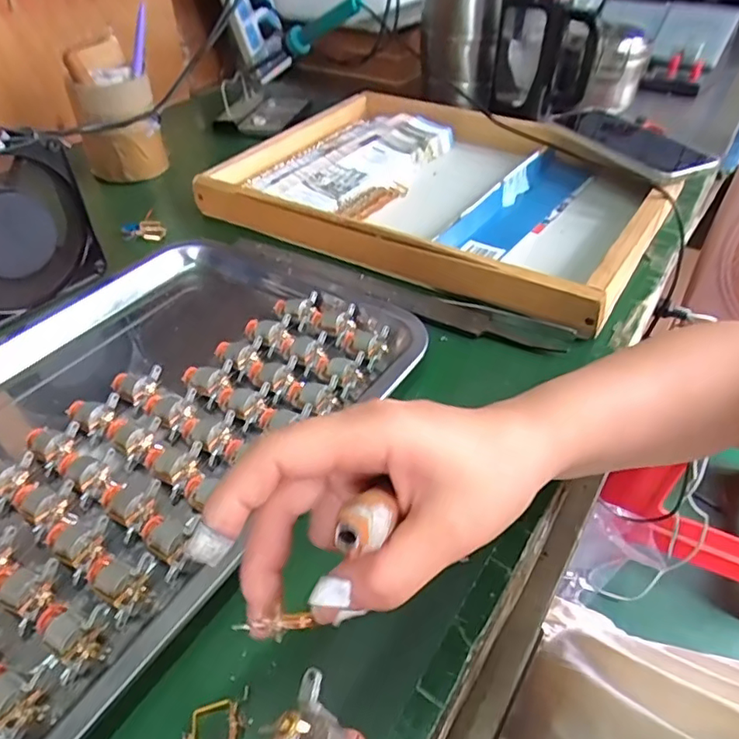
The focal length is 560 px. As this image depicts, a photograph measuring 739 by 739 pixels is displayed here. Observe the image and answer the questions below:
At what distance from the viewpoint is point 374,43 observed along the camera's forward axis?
2.823 feet

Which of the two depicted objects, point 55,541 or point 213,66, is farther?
point 213,66

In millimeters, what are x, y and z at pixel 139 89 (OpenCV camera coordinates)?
(-252, -306, 612)

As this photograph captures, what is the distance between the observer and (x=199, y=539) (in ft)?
0.59

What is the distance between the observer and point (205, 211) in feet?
1.85

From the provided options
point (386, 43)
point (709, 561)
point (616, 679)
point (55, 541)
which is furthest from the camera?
point (709, 561)

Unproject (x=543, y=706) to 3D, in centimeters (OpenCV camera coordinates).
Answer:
(13.5, 26.1, 43.4)

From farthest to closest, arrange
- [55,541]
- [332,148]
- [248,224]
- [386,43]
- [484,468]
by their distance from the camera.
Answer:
[386,43], [332,148], [248,224], [55,541], [484,468]

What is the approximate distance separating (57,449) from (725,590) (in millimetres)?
1106

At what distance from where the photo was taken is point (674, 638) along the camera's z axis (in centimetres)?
102.6

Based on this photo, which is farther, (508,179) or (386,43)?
(386,43)

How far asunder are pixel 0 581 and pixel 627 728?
15.05 inches

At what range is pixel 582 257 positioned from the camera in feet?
1.68

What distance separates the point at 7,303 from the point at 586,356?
44.4cm

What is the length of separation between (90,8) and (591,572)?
116.8cm

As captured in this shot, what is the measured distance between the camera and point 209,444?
0.33 m

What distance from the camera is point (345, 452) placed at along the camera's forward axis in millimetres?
185

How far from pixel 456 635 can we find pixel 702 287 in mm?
702

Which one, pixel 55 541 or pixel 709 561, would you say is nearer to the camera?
pixel 55 541

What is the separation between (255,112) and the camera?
0.79m

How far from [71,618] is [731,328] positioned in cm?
36.7

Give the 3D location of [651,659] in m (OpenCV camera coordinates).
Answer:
(0.216, 0.222, 0.429)

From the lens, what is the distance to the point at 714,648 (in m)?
1.00
